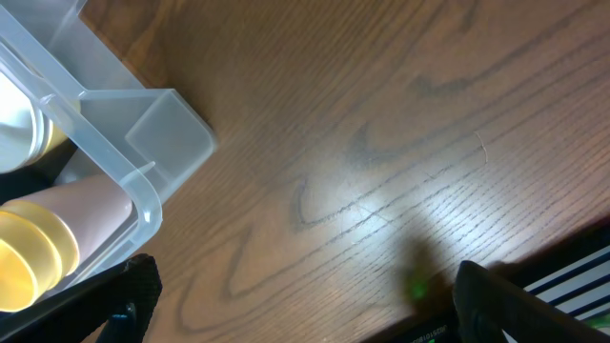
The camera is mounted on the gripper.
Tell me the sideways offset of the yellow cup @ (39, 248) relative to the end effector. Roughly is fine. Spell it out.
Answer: left by seven inches
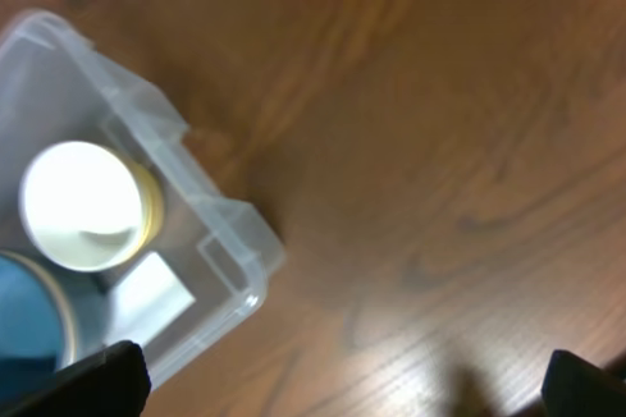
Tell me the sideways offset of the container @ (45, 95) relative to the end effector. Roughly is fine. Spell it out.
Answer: left by ten inches
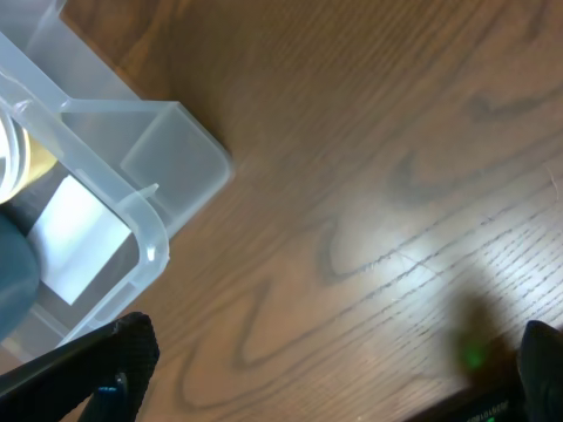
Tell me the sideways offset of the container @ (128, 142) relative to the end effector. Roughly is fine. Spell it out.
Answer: left by six inches
